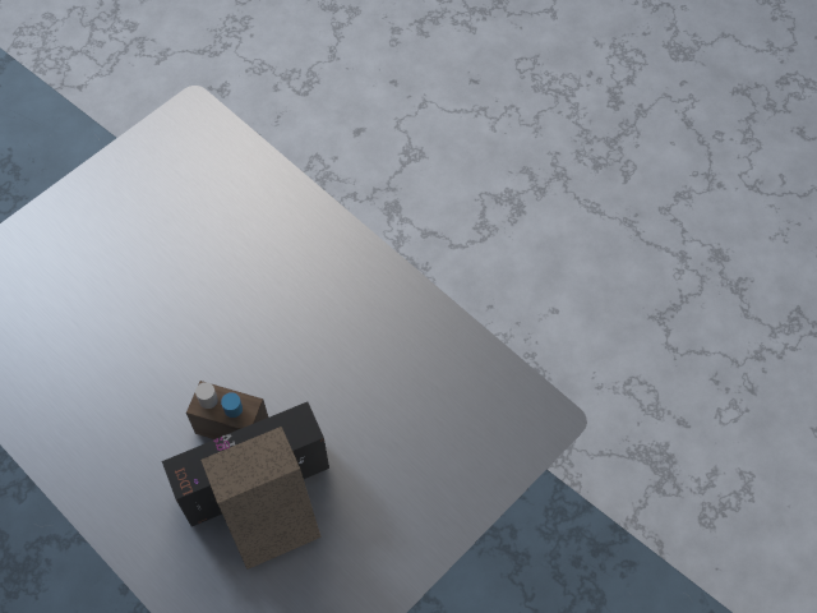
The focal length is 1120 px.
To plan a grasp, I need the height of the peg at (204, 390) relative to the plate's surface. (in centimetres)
Approximately 2.2 centimetres
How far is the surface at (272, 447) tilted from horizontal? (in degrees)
Approximately 11°
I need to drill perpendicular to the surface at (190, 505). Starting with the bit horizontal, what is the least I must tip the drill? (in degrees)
Approximately 0°
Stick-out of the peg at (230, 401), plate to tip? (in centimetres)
Approximately 1.8 centimetres
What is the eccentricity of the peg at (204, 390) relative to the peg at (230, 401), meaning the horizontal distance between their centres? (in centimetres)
Approximately 2.5 centimetres
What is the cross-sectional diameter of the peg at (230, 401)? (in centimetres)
Approximately 1.7 centimetres
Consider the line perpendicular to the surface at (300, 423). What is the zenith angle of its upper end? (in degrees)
Approximately 0°
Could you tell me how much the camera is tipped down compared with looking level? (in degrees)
Approximately 62°
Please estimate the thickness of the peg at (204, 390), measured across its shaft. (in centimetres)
Approximately 1.7 centimetres
